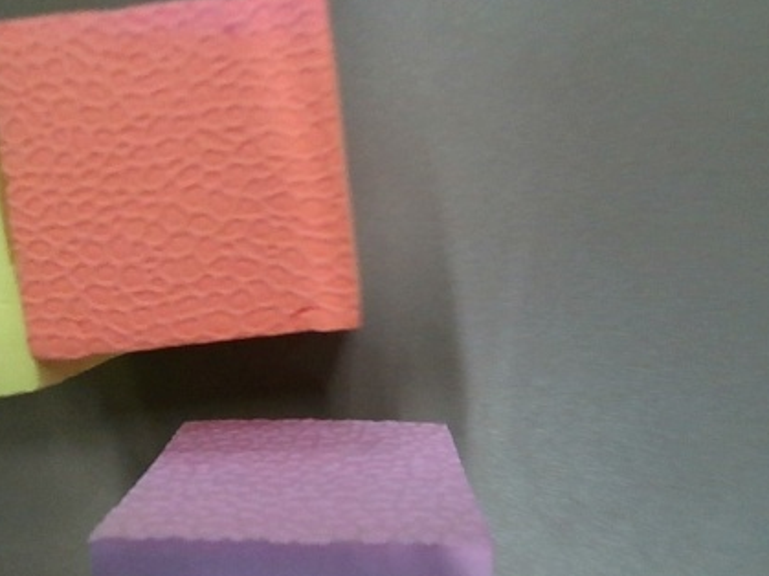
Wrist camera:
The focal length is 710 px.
Check whether the width of the orange block at (169, 136) is under 100 millimeters. Write 1 for yes and 0 for no.
=> 1
When you look at this picture and think about how far things are from the camera, which would you say is nearer, the orange block at (169, 136) or the pink block at (292, 567)?
=> pink block
